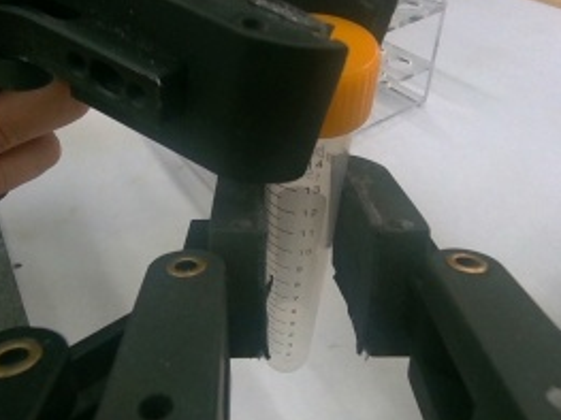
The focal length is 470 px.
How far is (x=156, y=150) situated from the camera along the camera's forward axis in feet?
0.978

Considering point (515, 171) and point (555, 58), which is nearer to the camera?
point (515, 171)

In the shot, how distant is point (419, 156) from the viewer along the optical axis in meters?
0.283

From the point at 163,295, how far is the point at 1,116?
0.097 metres

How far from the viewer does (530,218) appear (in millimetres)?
243

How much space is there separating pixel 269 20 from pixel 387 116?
0.267 metres

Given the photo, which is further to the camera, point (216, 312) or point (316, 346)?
point (316, 346)

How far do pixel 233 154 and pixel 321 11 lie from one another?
35 mm

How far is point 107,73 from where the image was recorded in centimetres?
6.4

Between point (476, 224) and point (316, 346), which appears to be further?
point (476, 224)

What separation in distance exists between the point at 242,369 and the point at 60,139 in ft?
0.702

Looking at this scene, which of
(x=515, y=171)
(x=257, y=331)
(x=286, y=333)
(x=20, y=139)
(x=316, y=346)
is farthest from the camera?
(x=515, y=171)

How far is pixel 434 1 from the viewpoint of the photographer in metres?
0.275

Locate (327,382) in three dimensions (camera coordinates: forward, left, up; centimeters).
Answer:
(18.4, -1.8, -6.8)

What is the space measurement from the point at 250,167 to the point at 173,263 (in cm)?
1.9

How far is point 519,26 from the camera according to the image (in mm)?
408

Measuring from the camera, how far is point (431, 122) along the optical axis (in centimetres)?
30.8

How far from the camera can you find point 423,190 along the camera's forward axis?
261 mm

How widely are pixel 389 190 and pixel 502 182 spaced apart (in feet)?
0.687

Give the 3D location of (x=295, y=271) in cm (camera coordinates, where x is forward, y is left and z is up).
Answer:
(9.3, -0.3, -1.2)

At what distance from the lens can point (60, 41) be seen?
6.1 centimetres

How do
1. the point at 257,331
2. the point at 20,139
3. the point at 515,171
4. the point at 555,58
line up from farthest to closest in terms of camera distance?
the point at 555,58
the point at 515,171
the point at 20,139
the point at 257,331

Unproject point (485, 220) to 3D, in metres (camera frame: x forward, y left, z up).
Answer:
(0.244, -0.106, -0.005)
